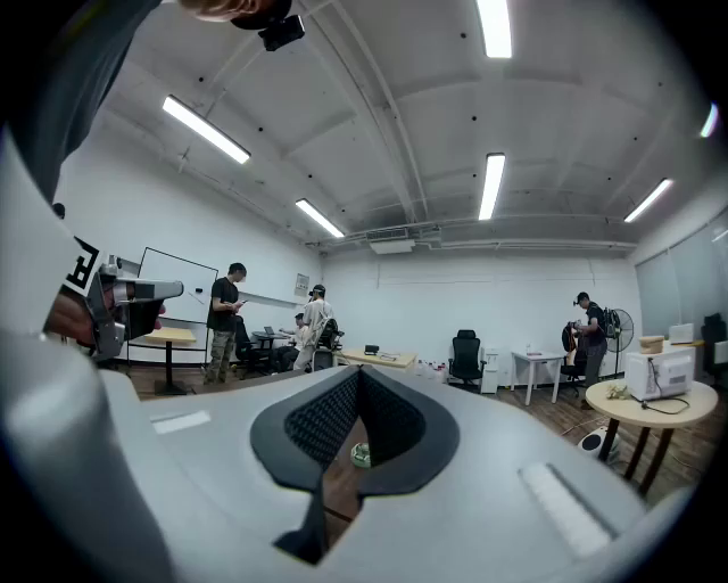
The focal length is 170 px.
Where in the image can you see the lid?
(361, 457)

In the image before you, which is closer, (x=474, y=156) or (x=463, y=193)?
(x=474, y=156)

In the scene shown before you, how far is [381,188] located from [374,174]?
348mm

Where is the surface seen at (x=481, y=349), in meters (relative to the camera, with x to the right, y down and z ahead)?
(2.377, 1.300, 2.888)

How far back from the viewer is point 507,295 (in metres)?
2.904

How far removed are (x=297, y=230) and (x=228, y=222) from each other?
157.3 centimetres

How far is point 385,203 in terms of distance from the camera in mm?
3355

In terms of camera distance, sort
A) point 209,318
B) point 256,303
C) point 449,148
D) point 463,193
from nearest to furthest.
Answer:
point 209,318, point 449,148, point 463,193, point 256,303

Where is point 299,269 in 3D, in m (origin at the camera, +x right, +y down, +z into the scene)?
(-1.666, -0.383, 4.428)

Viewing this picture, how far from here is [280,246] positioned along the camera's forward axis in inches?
152.18

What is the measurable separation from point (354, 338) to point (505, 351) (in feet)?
11.190

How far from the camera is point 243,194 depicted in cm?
285.1

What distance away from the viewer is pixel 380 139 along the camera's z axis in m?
1.822

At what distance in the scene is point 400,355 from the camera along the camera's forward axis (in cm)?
237.4

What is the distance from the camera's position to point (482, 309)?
309.1cm

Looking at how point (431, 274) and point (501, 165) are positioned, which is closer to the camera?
point (501, 165)

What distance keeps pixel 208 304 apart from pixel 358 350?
266.1cm

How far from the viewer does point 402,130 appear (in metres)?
1.714
